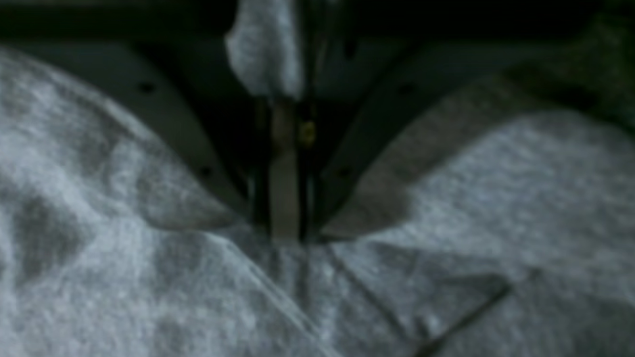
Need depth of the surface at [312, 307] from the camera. The camera is 126 millimetres from the surface at [312, 307].
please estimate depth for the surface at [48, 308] About 142 millimetres from the camera.
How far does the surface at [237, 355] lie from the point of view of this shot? The surface at [237, 355] sits about 130 millimetres away.
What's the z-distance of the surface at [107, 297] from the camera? I'd say 138 millimetres.
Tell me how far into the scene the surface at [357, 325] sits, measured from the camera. The depth is 121 millimetres.
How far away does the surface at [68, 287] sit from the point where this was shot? Maybe 141 millimetres.
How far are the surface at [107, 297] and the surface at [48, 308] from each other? Looks like 30 millimetres.
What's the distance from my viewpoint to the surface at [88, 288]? Depth: 140 millimetres.
